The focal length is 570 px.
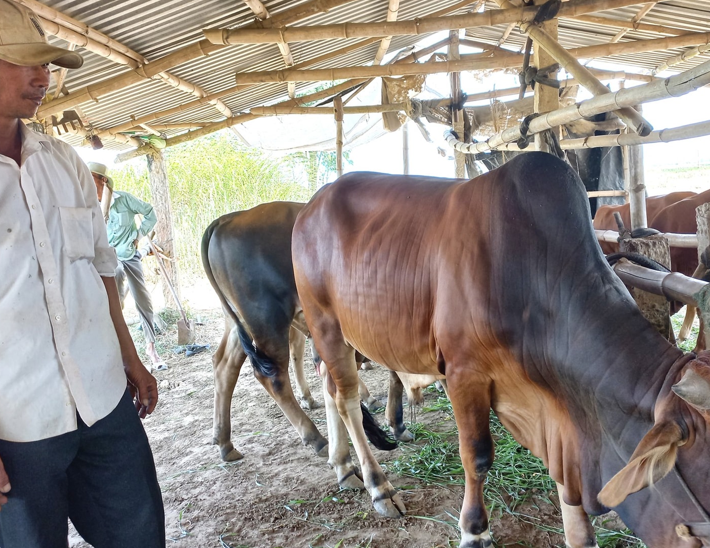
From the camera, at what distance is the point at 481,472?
8.26ft

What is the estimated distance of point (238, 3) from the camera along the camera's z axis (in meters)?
4.89

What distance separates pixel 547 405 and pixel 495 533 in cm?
85

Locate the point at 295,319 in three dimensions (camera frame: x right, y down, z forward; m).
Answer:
(-0.45, 0.34, 4.23)

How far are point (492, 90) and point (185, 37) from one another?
4.52 meters

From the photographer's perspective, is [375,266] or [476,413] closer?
[476,413]

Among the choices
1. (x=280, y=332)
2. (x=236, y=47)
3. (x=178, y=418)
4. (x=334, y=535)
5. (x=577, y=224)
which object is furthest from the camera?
(x=236, y=47)

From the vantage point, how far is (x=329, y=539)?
113 inches

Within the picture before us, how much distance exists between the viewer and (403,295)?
9.26ft

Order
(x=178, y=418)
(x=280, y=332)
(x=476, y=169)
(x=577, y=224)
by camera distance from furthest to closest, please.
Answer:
(x=476, y=169) → (x=178, y=418) → (x=280, y=332) → (x=577, y=224)

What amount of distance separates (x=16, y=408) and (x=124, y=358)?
19.2 inches

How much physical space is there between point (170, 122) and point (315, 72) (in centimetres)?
314

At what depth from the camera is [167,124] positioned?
26.3 ft

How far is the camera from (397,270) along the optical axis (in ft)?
9.34

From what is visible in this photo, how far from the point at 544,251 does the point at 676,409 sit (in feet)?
2.54

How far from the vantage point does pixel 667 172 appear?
20.4 metres

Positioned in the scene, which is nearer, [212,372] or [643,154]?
[643,154]

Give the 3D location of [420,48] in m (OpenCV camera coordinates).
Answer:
(1.13, -3.90, 9.72)

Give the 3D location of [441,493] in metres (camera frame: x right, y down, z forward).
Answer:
(0.49, 1.23, 3.16)

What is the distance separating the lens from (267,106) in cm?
833

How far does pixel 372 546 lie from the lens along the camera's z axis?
275cm

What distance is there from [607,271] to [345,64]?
25.2 feet

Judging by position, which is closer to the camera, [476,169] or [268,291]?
[268,291]
